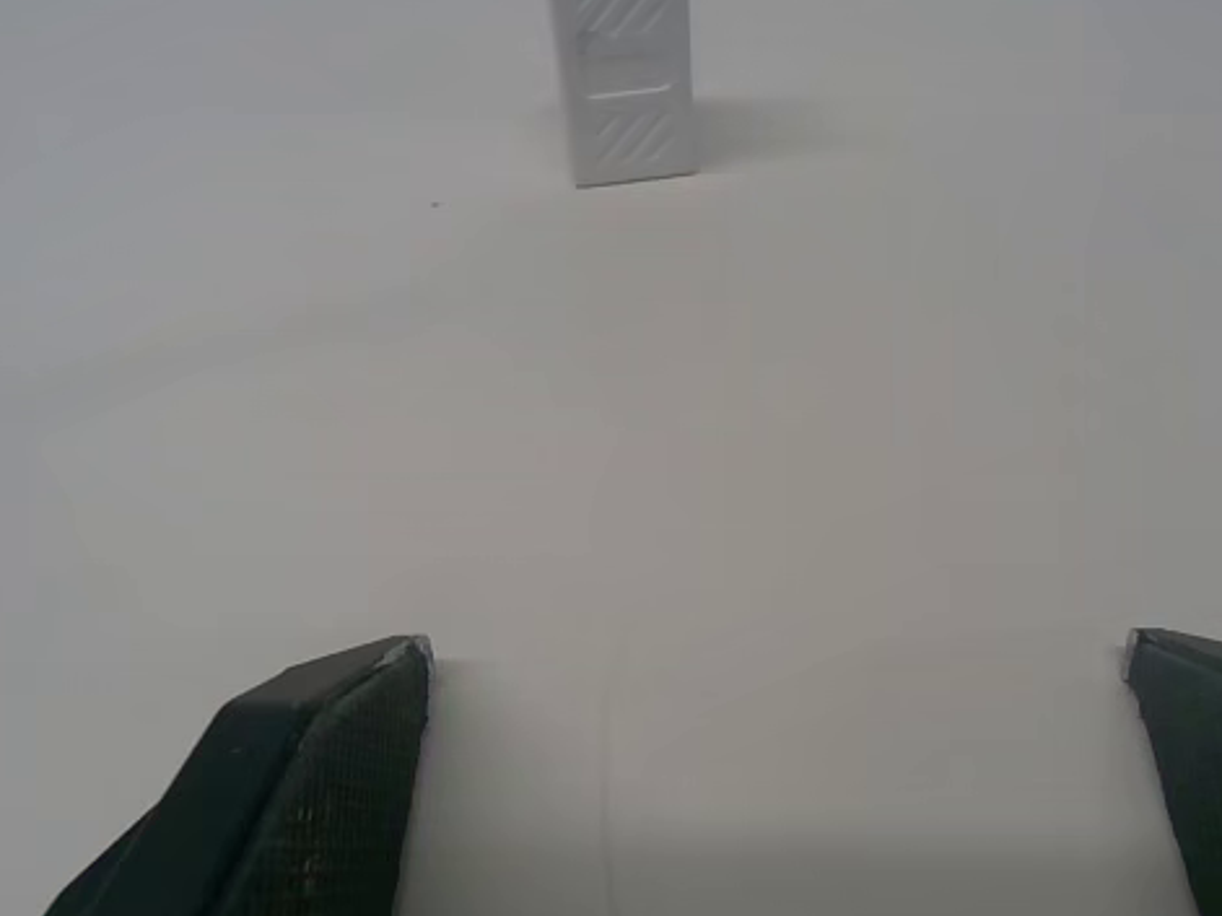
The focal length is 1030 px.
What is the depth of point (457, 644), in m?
0.105
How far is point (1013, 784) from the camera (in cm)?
9.5
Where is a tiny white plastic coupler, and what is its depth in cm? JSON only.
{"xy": [618, 66], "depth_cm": 15.2}
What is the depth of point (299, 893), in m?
0.069
